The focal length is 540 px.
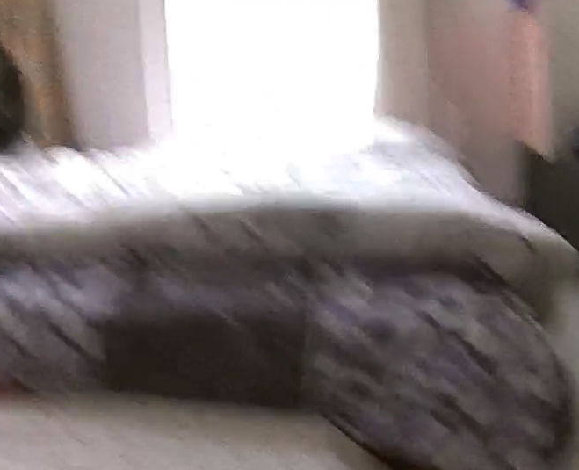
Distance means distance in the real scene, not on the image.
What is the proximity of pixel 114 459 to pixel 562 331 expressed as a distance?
1.208m

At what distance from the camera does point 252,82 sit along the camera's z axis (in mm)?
2669

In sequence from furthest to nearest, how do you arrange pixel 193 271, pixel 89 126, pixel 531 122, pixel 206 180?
1. pixel 89 126
2. pixel 531 122
3. pixel 206 180
4. pixel 193 271

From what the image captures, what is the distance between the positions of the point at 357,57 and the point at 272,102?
47.0 cm

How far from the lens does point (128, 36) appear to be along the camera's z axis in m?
2.632

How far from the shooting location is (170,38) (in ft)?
8.771

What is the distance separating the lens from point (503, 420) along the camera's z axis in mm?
503

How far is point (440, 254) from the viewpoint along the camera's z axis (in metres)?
0.650

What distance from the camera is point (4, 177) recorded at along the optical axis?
1872mm

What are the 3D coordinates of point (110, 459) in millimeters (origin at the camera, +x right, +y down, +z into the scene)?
(-167, 200, 448)

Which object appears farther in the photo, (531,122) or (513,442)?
(531,122)

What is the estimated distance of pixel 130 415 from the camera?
0.527 m

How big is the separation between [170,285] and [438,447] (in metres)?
0.369

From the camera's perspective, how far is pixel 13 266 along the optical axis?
80.5cm

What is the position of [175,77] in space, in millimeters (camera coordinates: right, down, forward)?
(-582, -842, 2726)

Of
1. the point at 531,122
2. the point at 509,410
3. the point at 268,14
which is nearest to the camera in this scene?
the point at 509,410

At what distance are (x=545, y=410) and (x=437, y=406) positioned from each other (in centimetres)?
13.1

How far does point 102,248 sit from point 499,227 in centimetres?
55.1

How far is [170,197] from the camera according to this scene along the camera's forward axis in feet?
2.657

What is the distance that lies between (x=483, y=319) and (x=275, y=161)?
1053 millimetres

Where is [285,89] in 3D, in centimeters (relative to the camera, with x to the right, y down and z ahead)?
(-1.7, -73.1, 263.9)

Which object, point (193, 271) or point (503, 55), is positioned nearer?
point (193, 271)

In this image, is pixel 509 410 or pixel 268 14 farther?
pixel 268 14
